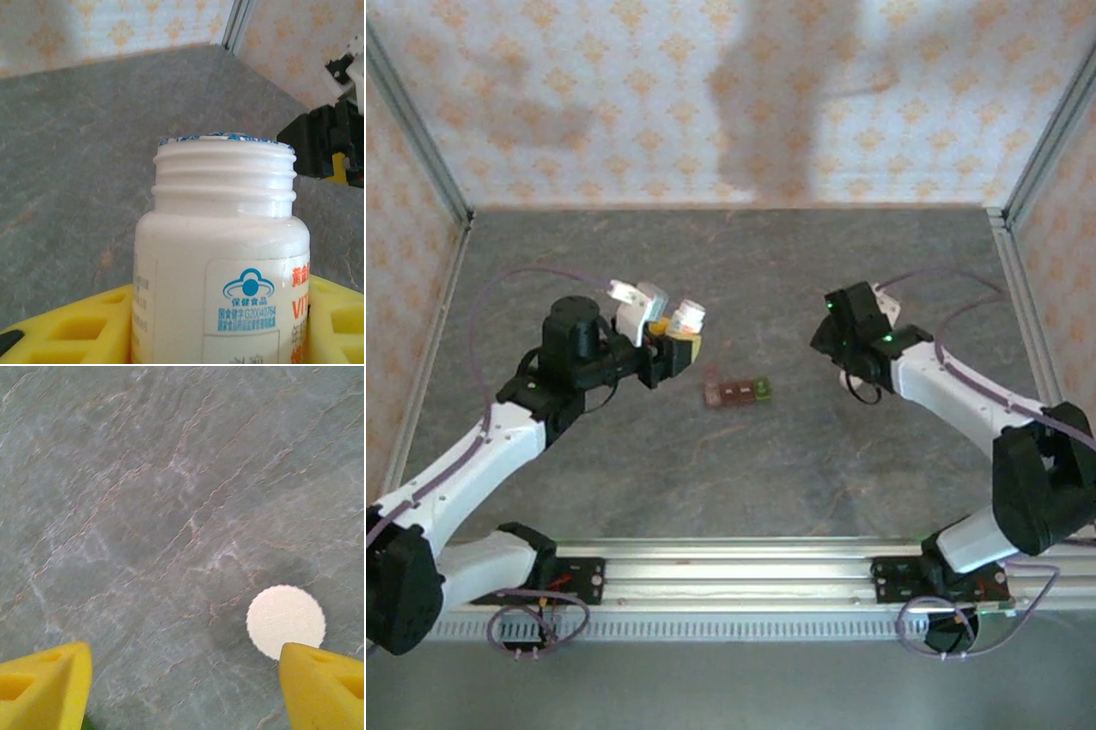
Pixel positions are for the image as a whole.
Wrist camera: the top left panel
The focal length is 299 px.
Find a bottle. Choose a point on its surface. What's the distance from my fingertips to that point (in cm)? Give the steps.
Where the fingertips would meet: at (219, 293), depth ≈ 9.4 cm
Bottle: at (219, 227), depth ≈ 6.0 cm
Ahead = object depth - fingertip depth = 6.0 - 9.4 = -3.4 cm
Right of the fingertips ≈ 0.0 cm
Down from the fingertips ≈ -2.6 cm
Distance = sqrt(ahead^2 + right^2 + down^2) = sqrt((-3.4)^2 + 0.0^2 + (-2.6)^2) = 4.3 cm
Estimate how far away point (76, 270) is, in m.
0.296
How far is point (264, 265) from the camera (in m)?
0.060
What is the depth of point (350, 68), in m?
0.283
